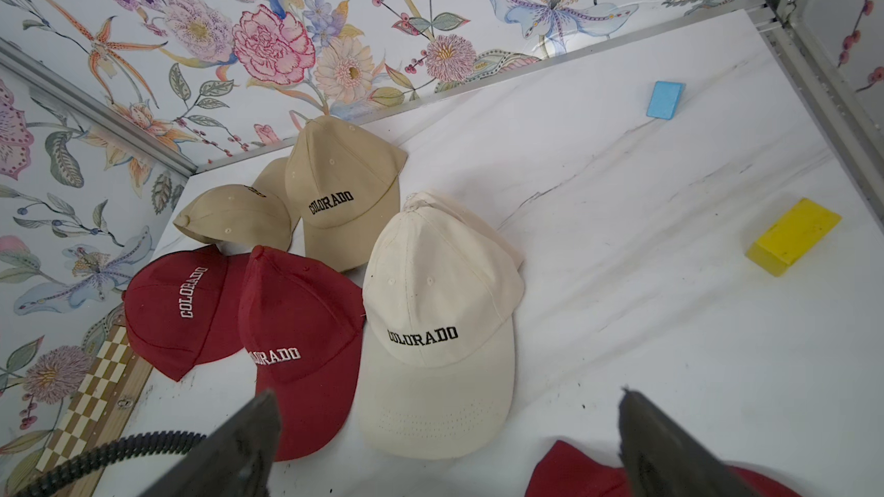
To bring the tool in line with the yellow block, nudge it right.
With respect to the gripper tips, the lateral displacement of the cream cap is 0.8 centimetres to the left.
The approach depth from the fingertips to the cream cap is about 19.4 centimetres.
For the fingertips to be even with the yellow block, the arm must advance 19.9 centimetres.
